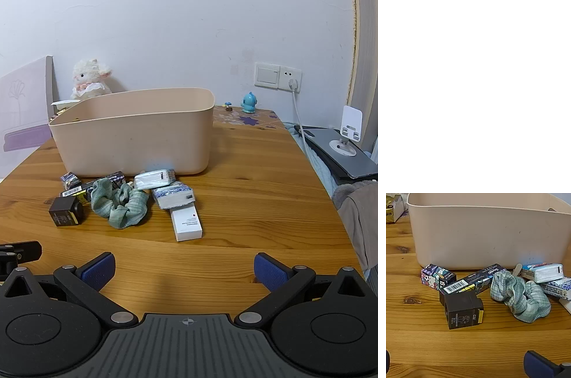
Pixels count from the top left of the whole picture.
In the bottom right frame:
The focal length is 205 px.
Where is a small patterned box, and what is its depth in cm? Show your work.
Location: (436, 276)
Opposite edges: (433, 288), (442, 268)
Span in pixels = √((442 - 433)² + (288 - 268)²) = 22 px
Actual span ≈ 3.4 cm
Distance from the camera = focal length · actual span / span in pixels = 205 · 3.4 / 22 = 31.7 cm
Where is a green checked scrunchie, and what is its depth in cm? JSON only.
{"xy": [520, 295], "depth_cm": 23.4}
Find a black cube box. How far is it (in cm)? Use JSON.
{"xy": [464, 310], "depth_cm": 23.6}
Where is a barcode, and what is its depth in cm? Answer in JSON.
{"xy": [455, 286], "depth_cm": 27.7}
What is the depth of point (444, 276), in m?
0.30
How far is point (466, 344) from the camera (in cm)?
23.7
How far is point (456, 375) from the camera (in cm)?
20.7
